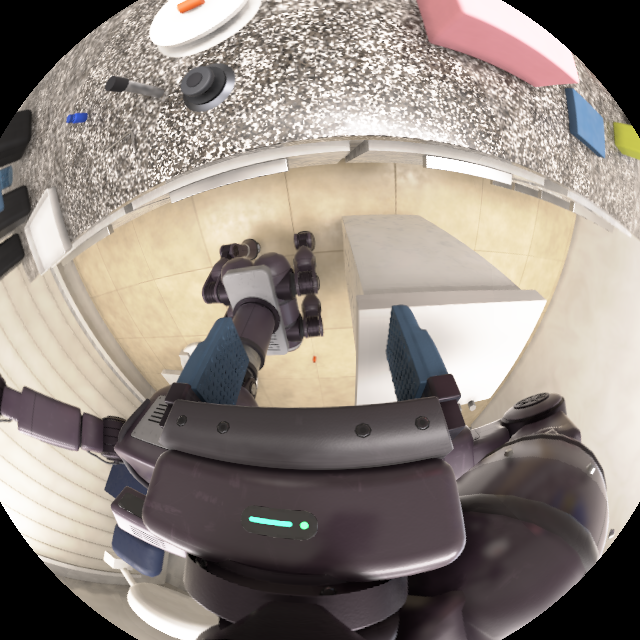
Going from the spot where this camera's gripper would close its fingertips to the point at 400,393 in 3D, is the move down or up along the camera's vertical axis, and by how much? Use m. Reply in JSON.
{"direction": "down", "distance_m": 0.027}

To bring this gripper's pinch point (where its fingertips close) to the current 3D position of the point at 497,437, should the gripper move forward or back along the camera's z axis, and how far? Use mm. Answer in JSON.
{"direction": "forward", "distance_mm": 46}

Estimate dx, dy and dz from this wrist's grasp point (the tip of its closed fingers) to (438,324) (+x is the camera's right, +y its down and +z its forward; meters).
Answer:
(0.232, -0.001, 0.253)

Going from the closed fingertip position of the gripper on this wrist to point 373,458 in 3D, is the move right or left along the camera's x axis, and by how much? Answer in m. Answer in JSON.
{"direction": "right", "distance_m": 0.019}

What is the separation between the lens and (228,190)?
1054mm

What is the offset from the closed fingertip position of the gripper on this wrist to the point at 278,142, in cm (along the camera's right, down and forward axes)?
(-6.0, -28.5, 13.2)

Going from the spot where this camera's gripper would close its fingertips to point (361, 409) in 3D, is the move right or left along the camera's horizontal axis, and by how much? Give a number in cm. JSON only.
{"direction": "right", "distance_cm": 1.7}

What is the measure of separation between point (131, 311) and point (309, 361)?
6.005 ft

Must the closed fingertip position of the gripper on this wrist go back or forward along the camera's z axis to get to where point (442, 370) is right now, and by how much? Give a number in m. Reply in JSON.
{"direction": "back", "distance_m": 0.055}

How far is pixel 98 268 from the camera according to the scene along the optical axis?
1.31 m

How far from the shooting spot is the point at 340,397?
224.1 cm

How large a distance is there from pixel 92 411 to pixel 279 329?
2482 mm

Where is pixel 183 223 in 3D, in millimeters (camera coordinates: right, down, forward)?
(-889, -629, 1160)

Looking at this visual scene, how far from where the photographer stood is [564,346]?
3.871 feet

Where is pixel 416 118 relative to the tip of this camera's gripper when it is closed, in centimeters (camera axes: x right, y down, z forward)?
(15.7, -32.7, 9.1)

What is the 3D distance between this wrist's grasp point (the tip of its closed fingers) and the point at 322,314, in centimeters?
145.3

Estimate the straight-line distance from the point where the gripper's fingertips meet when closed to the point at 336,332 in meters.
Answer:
1.56

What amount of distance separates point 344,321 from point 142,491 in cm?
183.8

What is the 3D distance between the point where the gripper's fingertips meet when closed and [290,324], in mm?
815

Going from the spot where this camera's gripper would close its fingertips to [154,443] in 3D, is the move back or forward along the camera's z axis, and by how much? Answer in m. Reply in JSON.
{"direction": "forward", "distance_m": 0.153}
